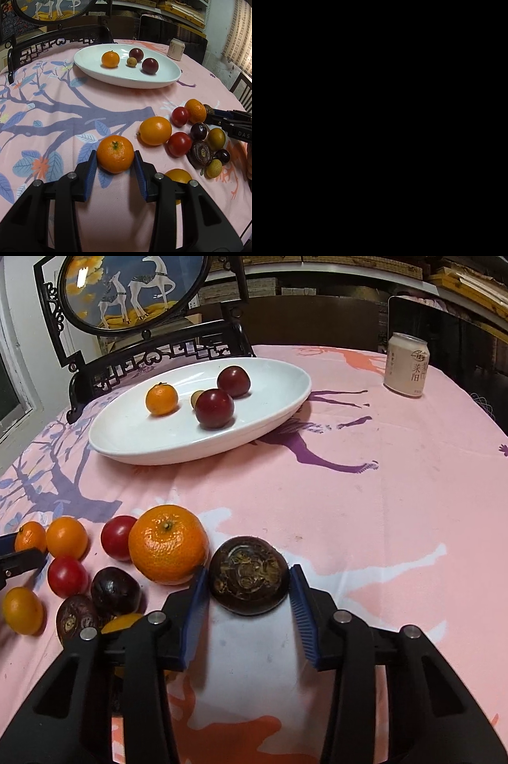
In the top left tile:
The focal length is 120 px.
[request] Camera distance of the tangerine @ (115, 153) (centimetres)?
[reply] 10.6 cm
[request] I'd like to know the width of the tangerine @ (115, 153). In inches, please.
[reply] 1.4 in
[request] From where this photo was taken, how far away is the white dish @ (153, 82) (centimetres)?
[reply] 17.2 cm
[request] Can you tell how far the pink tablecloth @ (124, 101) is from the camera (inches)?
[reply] 7.5 in
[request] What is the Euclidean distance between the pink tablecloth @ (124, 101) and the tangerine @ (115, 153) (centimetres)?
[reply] 10.7 cm
